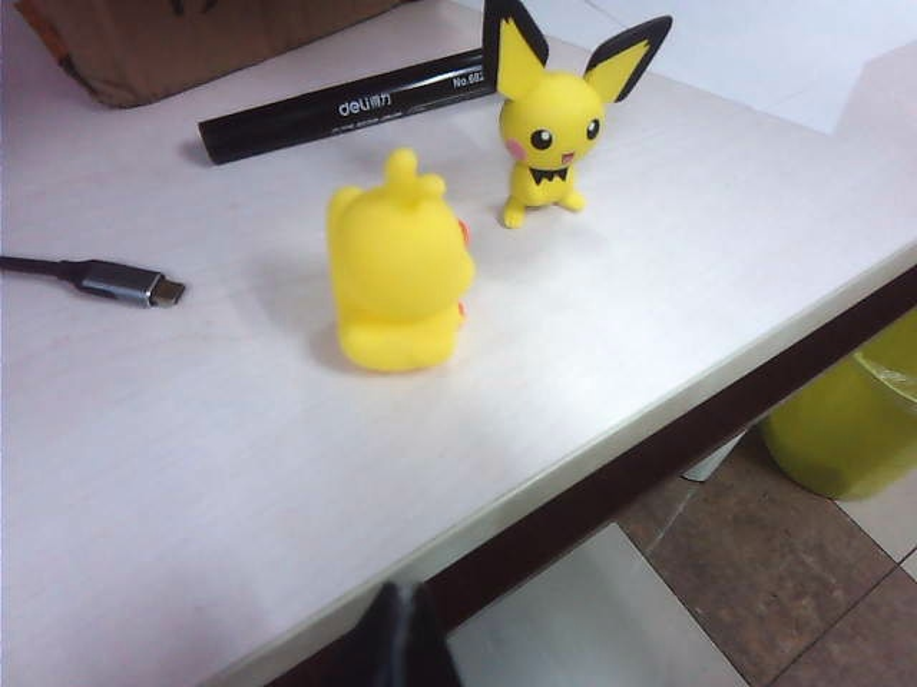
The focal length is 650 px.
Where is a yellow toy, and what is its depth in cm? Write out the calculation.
Position in the image: (403, 268)
Edges: (331, 268), (468, 252)
Apparent size = √((468 − 331)² + (268 − 252)²) = 138 px
Real size ≈ 3.7 cm
Depth = focal length × real size ÷ apparent size = 650 × 3.7 ÷ 138 = 17.4 cm
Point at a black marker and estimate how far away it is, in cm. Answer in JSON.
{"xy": [416, 89], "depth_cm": 25.9}
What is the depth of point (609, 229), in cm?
23.2
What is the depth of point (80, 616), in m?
0.15
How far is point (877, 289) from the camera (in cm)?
24.6
